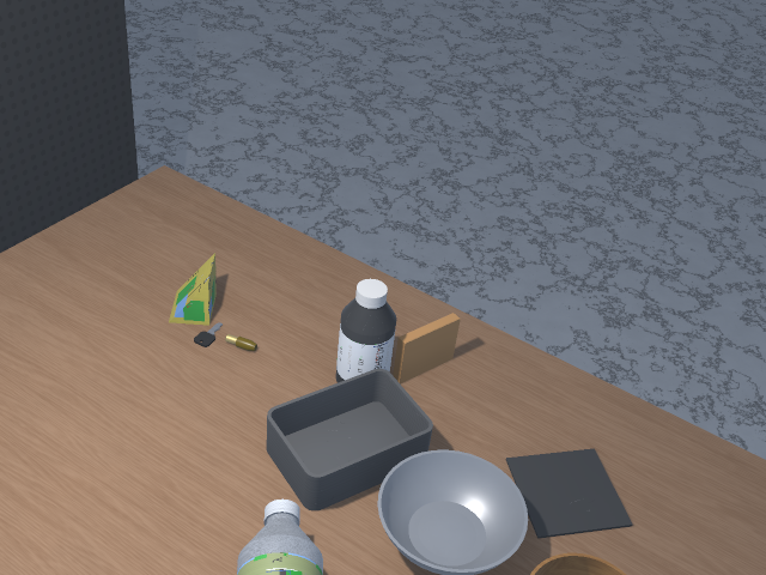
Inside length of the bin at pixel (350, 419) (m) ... 0.13
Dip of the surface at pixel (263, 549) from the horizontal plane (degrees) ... 23
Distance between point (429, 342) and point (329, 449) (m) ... 0.16
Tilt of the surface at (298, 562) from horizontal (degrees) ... 24
